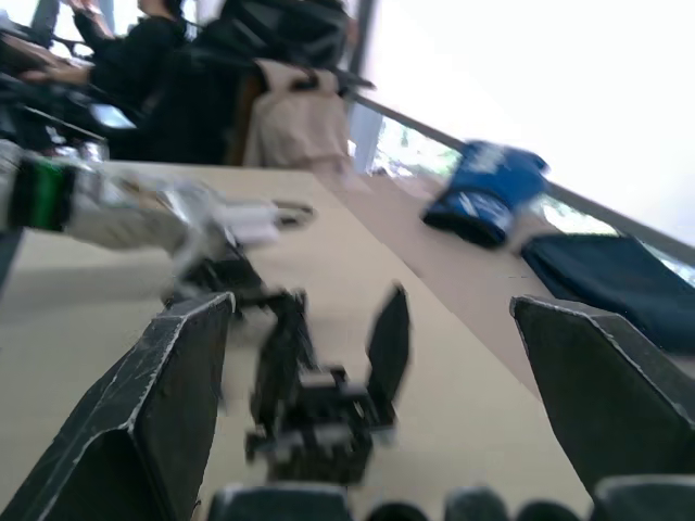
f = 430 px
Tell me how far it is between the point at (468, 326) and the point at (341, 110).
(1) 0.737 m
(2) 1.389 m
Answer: (1) 0.737 m
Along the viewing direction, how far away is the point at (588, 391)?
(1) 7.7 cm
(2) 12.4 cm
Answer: (1) 7.7 cm
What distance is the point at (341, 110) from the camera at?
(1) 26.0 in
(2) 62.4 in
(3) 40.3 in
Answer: (3) 40.3 in
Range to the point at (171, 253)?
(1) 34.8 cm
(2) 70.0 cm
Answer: (1) 34.8 cm
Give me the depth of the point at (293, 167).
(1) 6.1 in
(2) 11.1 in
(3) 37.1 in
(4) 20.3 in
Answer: (3) 37.1 in
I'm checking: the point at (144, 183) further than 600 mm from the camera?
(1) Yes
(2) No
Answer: (2) No
